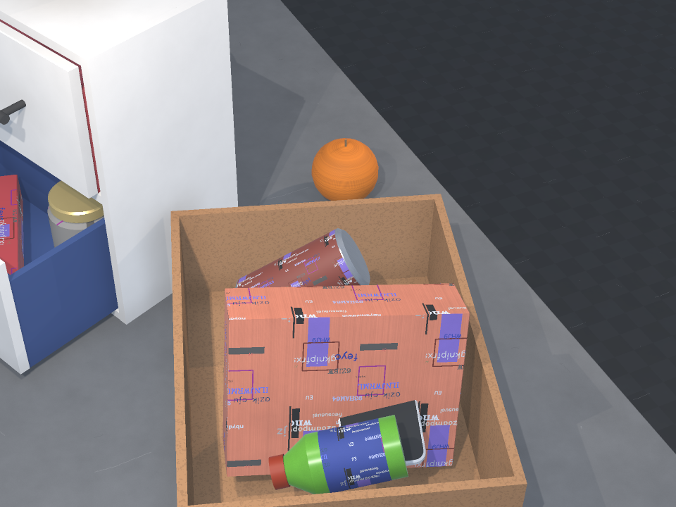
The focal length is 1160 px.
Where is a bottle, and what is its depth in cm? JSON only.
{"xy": [342, 458], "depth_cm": 101.1}
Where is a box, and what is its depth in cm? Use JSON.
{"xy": [338, 364], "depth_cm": 106.6}
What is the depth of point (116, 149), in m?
1.155
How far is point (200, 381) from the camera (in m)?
1.235
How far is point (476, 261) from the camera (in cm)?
138.9
